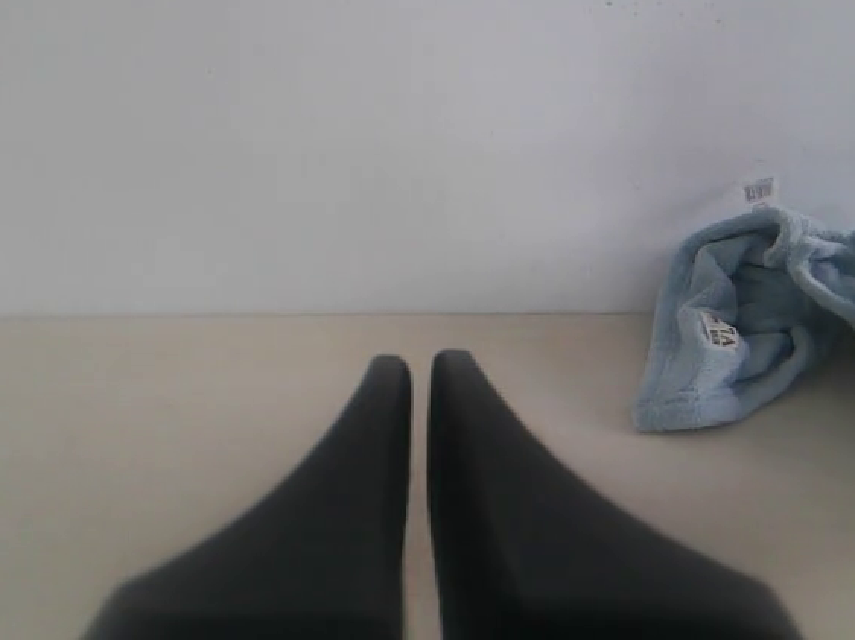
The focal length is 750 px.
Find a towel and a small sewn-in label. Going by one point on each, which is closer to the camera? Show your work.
Towel: pixel (762, 291), depth ≈ 57.5 cm
Small sewn-in label: pixel (721, 335), depth ≈ 52.0 cm
Comparison: 52.0 < 57.5
Closer to the camera: small sewn-in label
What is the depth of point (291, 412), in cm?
55.2
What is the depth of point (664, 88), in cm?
62.9
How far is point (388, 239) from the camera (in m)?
0.686
